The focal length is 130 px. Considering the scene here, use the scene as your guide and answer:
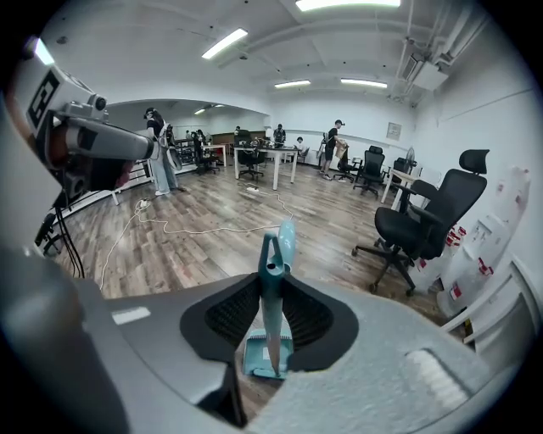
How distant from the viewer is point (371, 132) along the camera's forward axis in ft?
11.08

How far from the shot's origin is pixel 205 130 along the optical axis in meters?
5.43

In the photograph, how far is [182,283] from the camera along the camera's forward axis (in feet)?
2.45

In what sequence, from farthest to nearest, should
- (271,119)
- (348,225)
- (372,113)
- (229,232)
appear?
(271,119), (372,113), (348,225), (229,232)

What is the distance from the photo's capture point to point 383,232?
2.302 feet

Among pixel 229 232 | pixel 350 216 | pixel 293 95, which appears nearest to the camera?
pixel 229 232

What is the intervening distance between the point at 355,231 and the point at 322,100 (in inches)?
205.47

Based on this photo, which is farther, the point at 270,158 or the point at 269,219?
the point at 270,158

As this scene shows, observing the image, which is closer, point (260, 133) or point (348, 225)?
point (348, 225)

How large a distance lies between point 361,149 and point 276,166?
3920 millimetres

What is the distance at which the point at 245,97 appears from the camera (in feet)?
12.40

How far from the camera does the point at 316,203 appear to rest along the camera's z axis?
6.689ft

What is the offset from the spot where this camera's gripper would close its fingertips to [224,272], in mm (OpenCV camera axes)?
(-347, 383, 774)

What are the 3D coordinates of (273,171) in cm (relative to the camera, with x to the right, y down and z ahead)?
(5.5, -131.3, 382.3)

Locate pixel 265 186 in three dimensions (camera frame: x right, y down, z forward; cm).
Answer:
(-11.9, -56.0, 257.4)

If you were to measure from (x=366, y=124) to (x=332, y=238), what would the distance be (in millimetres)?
4806

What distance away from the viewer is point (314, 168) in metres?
4.95

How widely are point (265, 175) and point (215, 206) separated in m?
1.94

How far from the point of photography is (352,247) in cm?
117.6

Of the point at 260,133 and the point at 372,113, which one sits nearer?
the point at 372,113

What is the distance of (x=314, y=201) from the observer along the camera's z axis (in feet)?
6.86

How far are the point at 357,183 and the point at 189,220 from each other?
4.34 metres

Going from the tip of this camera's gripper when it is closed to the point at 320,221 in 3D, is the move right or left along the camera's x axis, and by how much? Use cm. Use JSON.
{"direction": "right", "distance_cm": 62.2}

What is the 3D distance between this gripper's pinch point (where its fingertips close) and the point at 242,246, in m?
1.09

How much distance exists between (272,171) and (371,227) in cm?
306.2

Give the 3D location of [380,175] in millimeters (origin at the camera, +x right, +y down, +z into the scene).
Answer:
(2722, -965, 2580)

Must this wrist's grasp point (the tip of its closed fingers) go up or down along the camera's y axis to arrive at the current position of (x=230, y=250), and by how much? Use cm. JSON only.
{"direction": "down", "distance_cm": 26.6}
